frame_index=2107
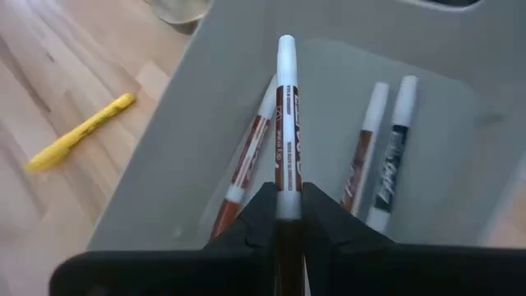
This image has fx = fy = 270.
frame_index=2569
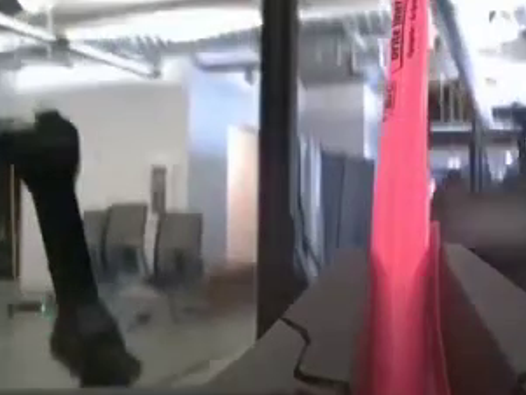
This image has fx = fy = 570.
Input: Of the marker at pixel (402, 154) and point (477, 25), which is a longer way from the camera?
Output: point (477, 25)
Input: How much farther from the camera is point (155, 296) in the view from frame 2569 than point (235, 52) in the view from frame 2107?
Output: 488 cm
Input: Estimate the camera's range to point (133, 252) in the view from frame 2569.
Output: 498 cm
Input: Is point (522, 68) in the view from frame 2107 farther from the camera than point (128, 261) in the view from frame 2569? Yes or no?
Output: no
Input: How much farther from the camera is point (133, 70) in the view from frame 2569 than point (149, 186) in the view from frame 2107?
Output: 515 cm
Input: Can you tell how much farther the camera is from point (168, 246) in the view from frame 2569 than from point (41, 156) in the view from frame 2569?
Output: 442 cm
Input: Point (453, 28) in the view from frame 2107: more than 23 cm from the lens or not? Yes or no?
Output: no
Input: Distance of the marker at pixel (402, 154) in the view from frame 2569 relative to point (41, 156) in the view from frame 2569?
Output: 62 cm
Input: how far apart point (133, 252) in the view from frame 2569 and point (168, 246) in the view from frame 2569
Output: 29 cm
